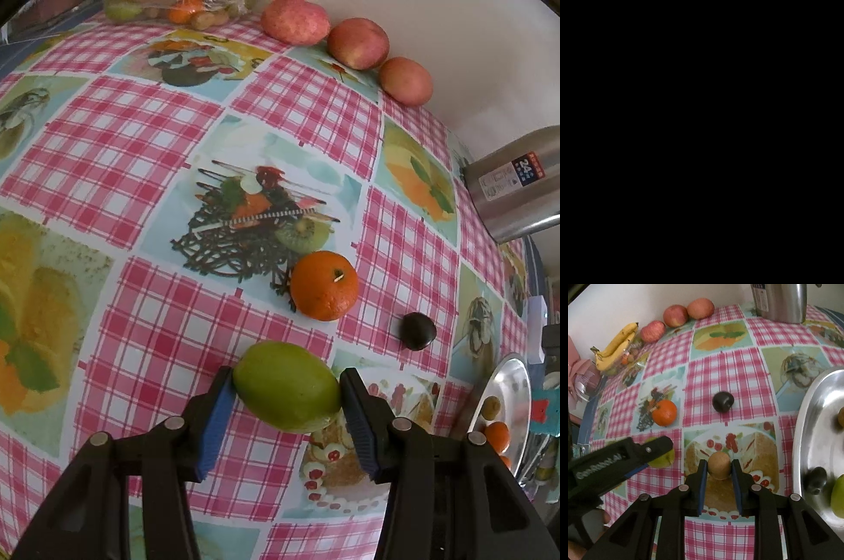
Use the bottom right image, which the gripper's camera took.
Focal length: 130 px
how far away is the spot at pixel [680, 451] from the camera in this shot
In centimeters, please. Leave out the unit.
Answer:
16.7
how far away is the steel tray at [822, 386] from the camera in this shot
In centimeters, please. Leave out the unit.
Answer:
9.6
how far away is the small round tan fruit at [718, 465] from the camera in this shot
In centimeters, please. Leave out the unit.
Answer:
10.8
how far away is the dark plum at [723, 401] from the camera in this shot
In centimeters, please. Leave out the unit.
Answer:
14.5
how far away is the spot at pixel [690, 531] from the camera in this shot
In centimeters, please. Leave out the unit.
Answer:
12.4
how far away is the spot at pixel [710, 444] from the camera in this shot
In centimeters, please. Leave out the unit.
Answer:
15.4
